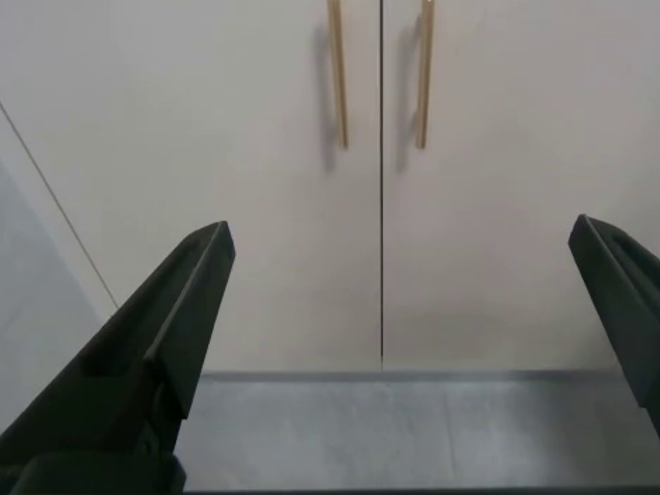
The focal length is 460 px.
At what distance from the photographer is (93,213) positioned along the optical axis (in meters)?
0.579

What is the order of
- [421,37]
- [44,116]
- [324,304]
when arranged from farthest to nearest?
[324,304] → [44,116] → [421,37]

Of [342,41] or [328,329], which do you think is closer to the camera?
[342,41]

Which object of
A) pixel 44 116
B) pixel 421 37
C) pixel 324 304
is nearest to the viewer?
pixel 421 37

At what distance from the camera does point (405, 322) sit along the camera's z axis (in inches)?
25.41

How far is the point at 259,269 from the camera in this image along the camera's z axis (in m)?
0.606

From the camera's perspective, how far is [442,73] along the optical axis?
1.346 ft

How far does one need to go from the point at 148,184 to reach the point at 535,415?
2.287 feet

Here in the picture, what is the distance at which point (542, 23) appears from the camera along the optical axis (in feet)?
1.223

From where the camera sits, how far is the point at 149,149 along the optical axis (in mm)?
511

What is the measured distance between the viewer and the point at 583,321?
0.626 metres

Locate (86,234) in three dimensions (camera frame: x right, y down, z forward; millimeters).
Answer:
(-304, -17, 604)

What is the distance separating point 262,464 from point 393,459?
0.695ft

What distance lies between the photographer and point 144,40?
0.431 m

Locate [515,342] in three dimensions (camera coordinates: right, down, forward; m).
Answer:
(0.278, 0.142, 0.663)

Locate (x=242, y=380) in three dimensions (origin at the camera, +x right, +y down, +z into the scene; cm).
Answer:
(-15.5, 23.9, 84.0)

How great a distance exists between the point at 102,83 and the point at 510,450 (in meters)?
0.756

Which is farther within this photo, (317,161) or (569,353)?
(569,353)

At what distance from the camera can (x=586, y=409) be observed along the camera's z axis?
2.474 feet

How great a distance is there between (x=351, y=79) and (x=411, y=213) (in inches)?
6.45

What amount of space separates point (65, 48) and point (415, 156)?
0.344 metres

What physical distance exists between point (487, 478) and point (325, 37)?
0.673 meters

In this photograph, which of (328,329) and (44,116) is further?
(328,329)
